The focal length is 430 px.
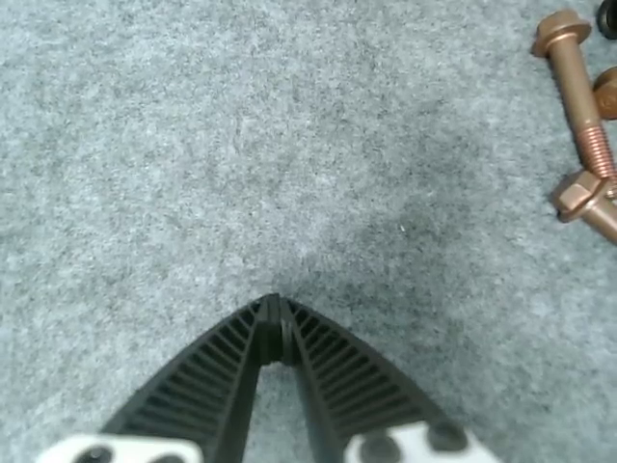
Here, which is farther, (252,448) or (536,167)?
(536,167)

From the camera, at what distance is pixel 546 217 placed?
0.528ft

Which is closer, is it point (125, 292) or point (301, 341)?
point (301, 341)

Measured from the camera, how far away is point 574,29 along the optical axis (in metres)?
0.168

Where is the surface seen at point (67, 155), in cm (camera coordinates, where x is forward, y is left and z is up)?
(17.2, 9.5, 3.0)

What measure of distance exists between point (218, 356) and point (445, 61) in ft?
0.494

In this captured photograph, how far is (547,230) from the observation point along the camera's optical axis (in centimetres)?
16.0

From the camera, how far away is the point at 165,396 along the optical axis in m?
0.088

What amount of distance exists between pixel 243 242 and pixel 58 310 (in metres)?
0.069

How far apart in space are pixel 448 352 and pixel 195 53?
0.156 m

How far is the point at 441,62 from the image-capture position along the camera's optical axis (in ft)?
0.599

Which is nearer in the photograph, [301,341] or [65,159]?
[301,341]

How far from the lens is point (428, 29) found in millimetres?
188

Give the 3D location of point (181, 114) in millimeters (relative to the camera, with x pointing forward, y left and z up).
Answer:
(177, 51, 48)

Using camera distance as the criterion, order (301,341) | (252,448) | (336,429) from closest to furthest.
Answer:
(336,429) < (301,341) < (252,448)

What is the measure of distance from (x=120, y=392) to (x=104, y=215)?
0.210 feet

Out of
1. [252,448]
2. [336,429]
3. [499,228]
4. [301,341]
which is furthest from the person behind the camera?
[499,228]

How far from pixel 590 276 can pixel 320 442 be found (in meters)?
0.121

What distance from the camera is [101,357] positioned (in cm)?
14.9

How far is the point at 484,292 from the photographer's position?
6.03 inches

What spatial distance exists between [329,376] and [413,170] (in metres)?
0.098

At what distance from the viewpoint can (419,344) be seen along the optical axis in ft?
0.487

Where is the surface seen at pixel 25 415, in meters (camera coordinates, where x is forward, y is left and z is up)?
(0.144, 0.094, -0.061)
